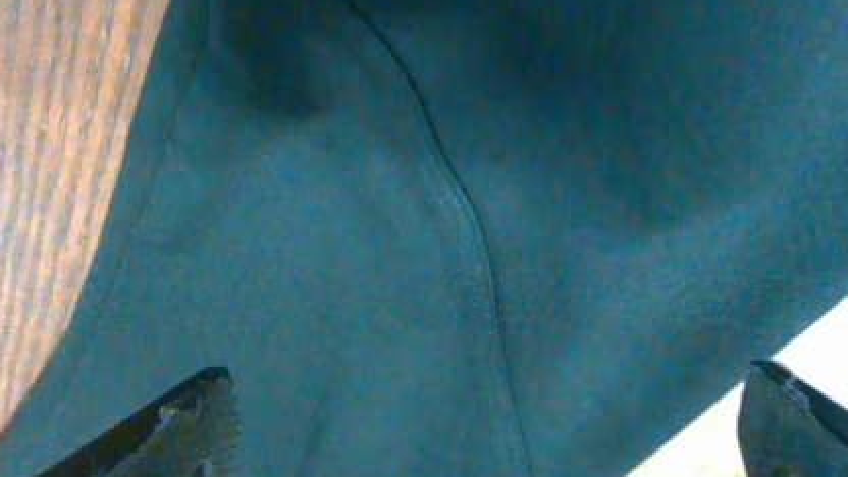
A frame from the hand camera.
[request] 9 cm forward along the gripper axis — would that still leave it short of the dark cloth at <596, 68>? Write 1 for yes and 0 for no.
[reply] 0
[request] What two moves in the plane normal to the approach direction would put the TCP in line with the dark cloth at <596, 68>, in cm? Leave out the unit. Positive means right and down.
[reply] +2.0, -3.9
